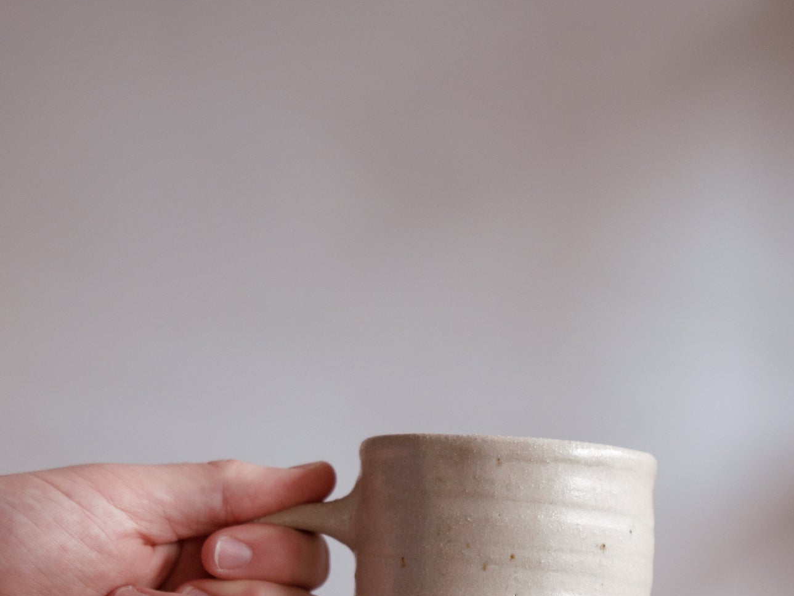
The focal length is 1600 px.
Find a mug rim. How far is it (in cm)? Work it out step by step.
Location: (524, 441)
Edges: (361, 441), (653, 454)
Span in pixels = √((653 − 361)² + (454 − 441)²) = 292 px
Real span ≈ 7.8 cm
Depth = focal length × real span / span in pixels = 1600 × 7.8 / 292 = 42.7 cm
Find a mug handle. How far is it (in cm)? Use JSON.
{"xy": [345, 534], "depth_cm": 45.7}
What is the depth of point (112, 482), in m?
0.504
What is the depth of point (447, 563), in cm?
42.1
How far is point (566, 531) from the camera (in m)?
0.423
